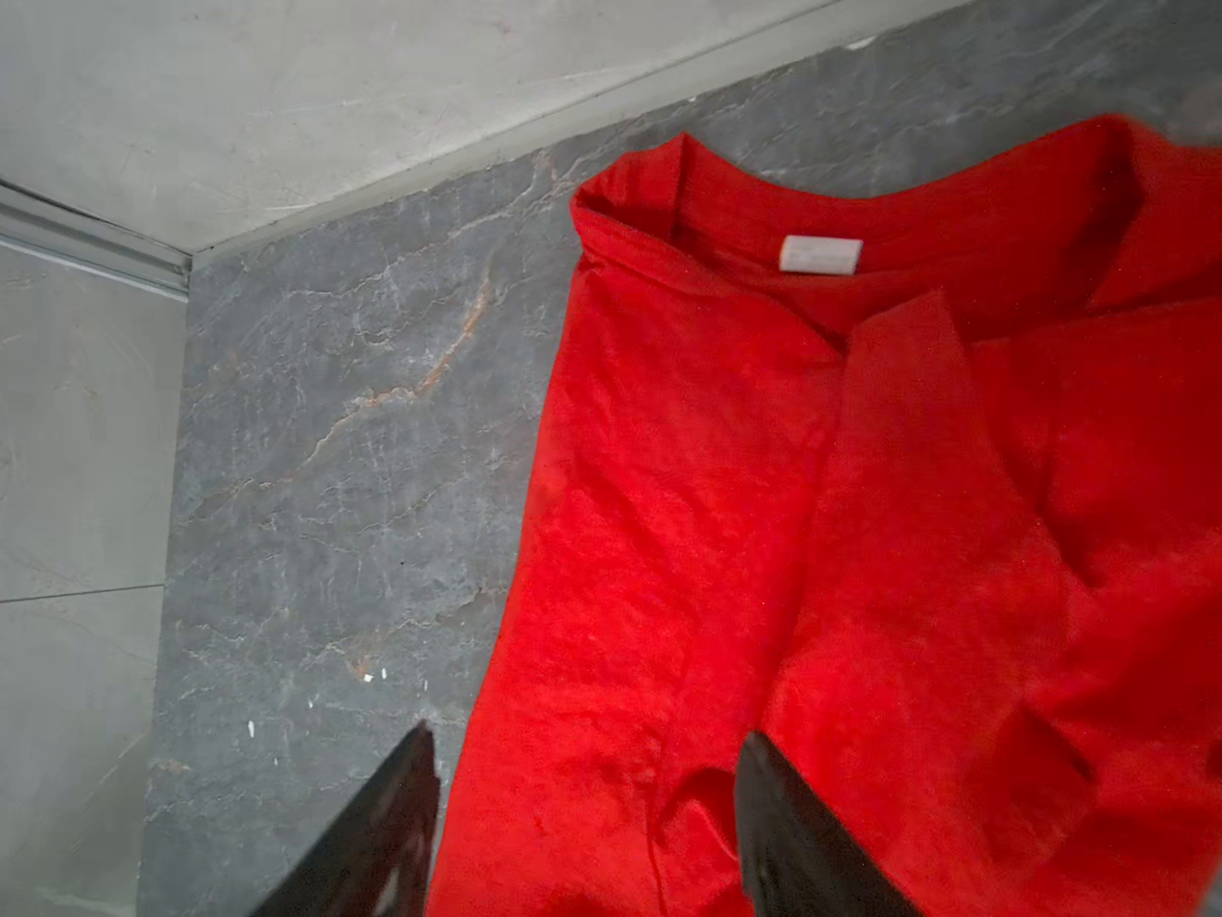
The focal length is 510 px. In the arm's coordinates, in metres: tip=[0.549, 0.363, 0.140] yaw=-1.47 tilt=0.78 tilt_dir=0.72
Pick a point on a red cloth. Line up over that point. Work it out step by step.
Red cloth: pixel (937, 517)
Spot straight below the gripper: (736, 641)
Error right in the picture ≈ 0.065 m
Error up in the picture ≈ 0.042 m
Picture right, in the arm's axes = (cos(yaw), sin(yaw)) = (cos(-1.47), sin(-1.47)) = (0.101, -0.995)
Picture up, in the arm's axes = (-sin(yaw), cos(yaw)) = (0.995, 0.101)
Move = error right · picture right + error up · picture up = 0.065 · (0.101, -0.995) + 0.042 · (0.995, 0.101) = (0.048, -0.060) m
Goal = tip + move = (0.549, 0.363) + (0.048, -0.060) = (0.597, 0.303) m
Length of the move = √(0.048² + (-0.060)²) = 0.077 m
Lined up before moving (within 0.02 m)? 0.077 ≥ 0.02, so no
